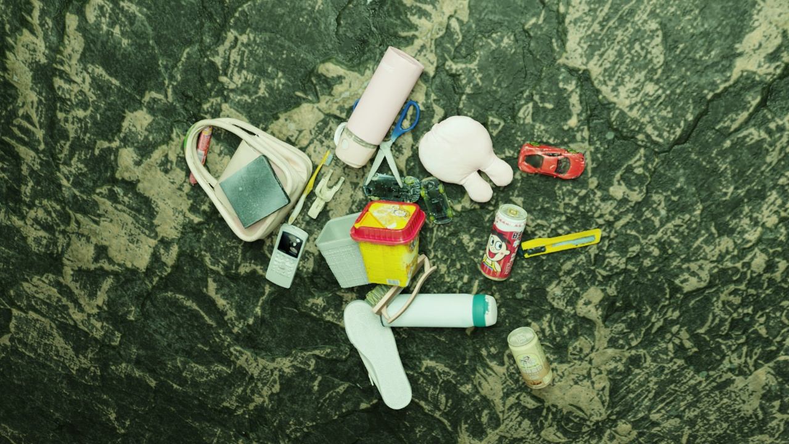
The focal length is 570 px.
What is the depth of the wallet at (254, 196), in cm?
100.8
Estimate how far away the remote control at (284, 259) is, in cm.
116.5
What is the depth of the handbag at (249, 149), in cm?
105.7
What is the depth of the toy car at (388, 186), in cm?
102.0
